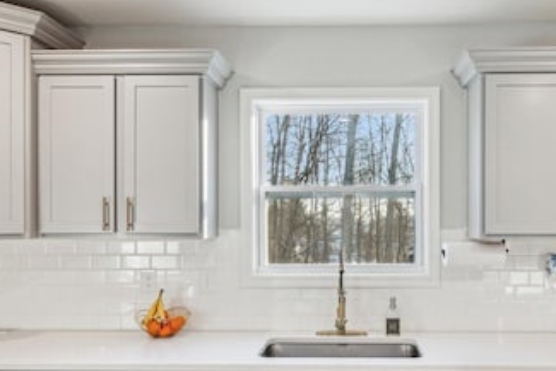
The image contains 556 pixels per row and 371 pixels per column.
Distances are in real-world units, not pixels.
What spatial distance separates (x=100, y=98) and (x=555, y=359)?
7.46ft

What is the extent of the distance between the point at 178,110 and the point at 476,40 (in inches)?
59.0

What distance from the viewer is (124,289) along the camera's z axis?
123 inches

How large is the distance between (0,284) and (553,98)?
9.35 ft

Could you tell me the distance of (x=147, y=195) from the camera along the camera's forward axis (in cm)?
280

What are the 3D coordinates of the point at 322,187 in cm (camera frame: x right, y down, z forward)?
(24, 1, 313)

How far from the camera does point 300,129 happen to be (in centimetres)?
316

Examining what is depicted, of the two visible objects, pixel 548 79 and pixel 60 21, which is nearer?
pixel 548 79

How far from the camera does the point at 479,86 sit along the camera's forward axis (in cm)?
268

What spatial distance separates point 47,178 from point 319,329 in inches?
57.5

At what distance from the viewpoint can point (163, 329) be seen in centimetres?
288

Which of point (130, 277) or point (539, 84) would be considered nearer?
point (539, 84)

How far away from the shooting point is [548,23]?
2.90 metres

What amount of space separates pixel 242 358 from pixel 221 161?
1.07 m

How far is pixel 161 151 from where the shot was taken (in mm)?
2802

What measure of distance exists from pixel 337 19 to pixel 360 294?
1370 millimetres

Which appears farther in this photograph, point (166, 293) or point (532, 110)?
point (166, 293)

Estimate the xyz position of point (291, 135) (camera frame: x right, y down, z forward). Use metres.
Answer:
(0.08, -0.26, 3.17)

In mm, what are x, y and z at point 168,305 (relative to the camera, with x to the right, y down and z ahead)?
(-546, 612, 3089)

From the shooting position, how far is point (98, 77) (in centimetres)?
285

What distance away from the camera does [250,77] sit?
311 cm
